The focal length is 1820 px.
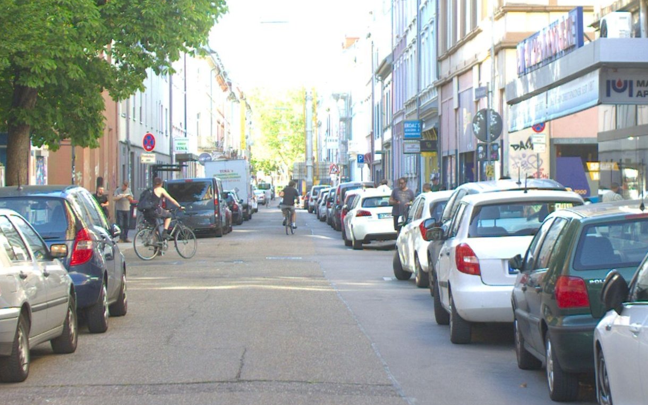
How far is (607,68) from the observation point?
24.8m

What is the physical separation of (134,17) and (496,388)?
1302 inches

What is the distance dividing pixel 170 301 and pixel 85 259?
503 cm

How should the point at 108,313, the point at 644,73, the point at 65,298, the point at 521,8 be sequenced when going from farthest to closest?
the point at 521,8 > the point at 644,73 > the point at 108,313 > the point at 65,298

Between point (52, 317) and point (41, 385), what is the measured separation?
998mm

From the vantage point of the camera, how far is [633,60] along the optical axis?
2319 centimetres

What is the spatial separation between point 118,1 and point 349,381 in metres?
26.9

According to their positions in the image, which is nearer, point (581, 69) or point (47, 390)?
point (47, 390)

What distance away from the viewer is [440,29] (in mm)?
71950

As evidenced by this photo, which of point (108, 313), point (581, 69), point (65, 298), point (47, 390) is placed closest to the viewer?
point (47, 390)

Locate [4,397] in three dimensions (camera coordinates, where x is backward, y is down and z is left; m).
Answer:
(-11.74, 1.25, 2.07)

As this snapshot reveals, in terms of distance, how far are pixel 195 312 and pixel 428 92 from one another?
2211 inches

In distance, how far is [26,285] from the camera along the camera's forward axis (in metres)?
14.5

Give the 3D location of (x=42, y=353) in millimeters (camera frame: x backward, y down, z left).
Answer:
(-14678, 1213, 2278)

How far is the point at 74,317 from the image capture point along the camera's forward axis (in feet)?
53.6

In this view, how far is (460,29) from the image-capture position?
6268 cm

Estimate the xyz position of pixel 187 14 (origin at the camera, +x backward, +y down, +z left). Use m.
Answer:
(-40.56, -4.17, 3.04)

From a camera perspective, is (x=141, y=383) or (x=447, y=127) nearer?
(x=141, y=383)

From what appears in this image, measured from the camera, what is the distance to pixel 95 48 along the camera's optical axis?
3884cm

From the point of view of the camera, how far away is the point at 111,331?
19.3 metres

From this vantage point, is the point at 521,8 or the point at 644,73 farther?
the point at 521,8

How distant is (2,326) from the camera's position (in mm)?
11849

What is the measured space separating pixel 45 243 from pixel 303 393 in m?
3.32
